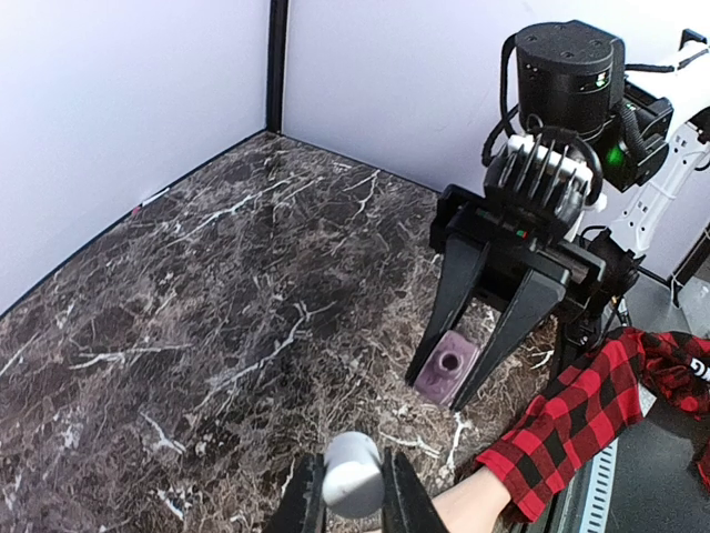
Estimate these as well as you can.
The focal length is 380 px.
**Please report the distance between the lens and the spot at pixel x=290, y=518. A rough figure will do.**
Approximately 6 centimetres.

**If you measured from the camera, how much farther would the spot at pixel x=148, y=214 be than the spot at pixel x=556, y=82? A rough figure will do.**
Approximately 43 centimetres.

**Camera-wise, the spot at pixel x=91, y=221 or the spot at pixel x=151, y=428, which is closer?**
The spot at pixel x=151, y=428.

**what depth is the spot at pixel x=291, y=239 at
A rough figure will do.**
Approximately 59 centimetres.

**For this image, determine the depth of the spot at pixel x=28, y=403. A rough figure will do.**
Approximately 33 centimetres.

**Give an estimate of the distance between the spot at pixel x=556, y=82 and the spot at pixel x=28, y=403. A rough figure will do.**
Approximately 59 centimetres.

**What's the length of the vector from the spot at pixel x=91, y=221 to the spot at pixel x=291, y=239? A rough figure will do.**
Approximately 35 centimetres.

